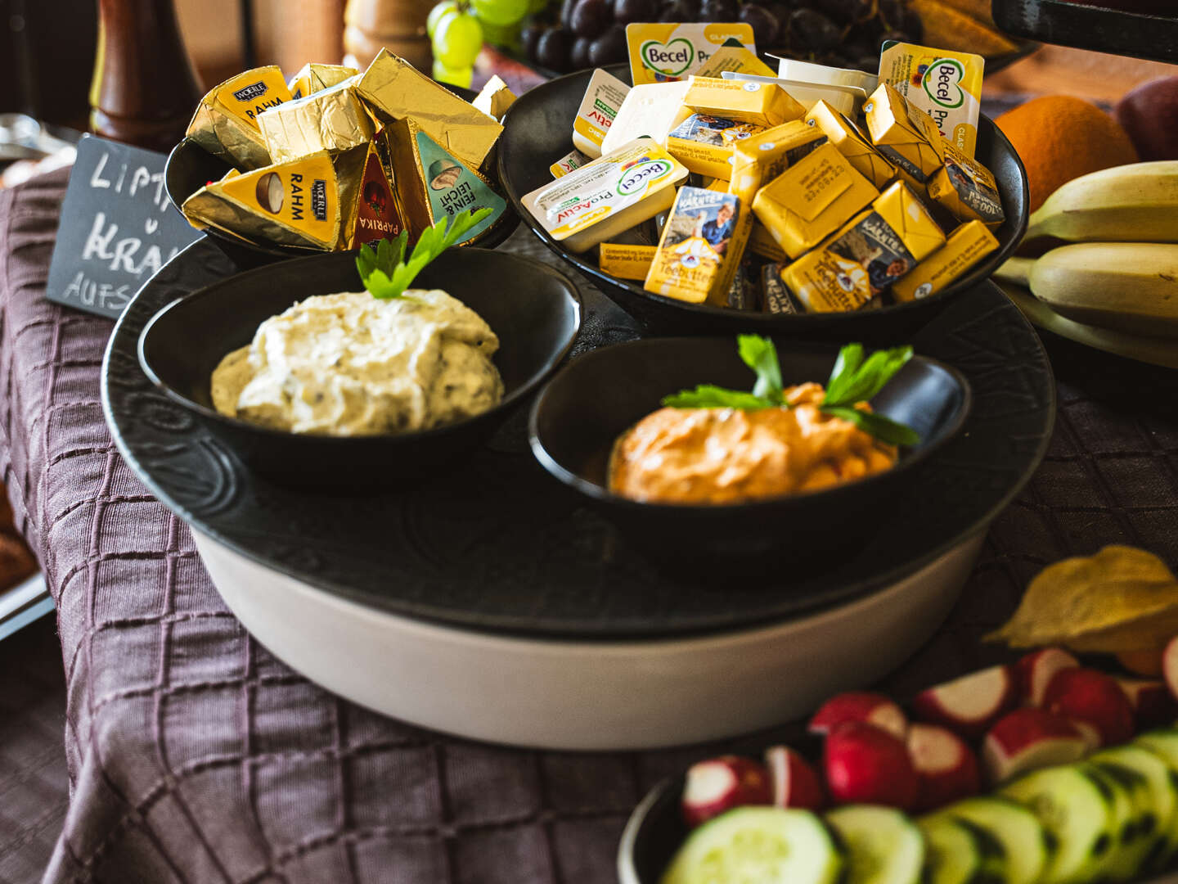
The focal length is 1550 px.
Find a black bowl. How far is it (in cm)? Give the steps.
Position in the image: (679, 317)
Edges: (502, 179), (982, 278)
Apparent span = sqrt((982 - 502)^2 + (278 - 179)^2) = 490 px
Real span ≈ 16.7 cm
Distance from the camera = focal length * real span / apparent span = 1550 * 16.7 / 490 = 52.8 cm
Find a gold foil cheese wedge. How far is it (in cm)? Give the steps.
Position in the image: (276, 203)
Edges: (182, 208), (339, 200)
Apparent span = sqrt((339 - 182)^2 + (208 - 200)^2) = 157 px
Real span ≈ 5.3 cm
Distance from the camera = focal length * real span / apparent span = 1550 * 5.3 / 157 = 52.3 cm
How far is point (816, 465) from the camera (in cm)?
42.3
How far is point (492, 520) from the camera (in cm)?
45.7
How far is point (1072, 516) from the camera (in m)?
0.520
